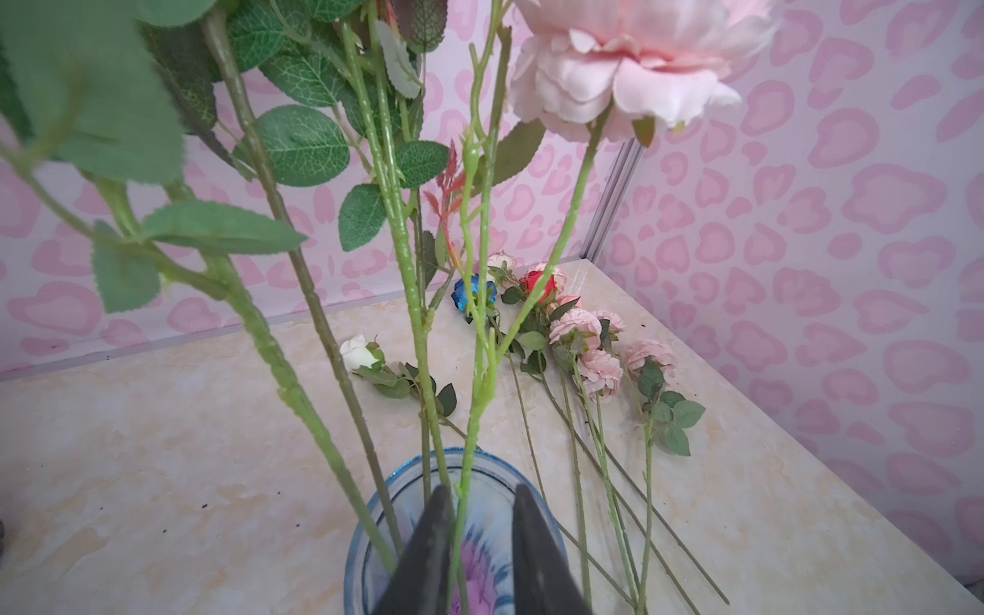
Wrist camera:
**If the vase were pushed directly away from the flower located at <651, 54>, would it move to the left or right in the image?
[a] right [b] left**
[b]

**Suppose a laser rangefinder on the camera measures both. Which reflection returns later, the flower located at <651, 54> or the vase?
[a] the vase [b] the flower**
[a]

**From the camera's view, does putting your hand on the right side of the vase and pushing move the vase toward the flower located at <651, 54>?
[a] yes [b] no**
[b]

